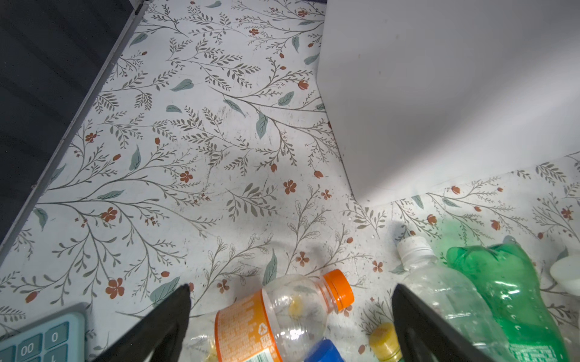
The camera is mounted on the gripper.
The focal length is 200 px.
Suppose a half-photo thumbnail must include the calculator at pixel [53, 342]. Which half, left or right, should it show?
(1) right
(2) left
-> (2)
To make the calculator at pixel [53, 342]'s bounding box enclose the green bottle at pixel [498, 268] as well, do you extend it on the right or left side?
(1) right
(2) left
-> (1)
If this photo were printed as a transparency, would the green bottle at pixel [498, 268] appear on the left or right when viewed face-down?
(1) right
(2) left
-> (2)
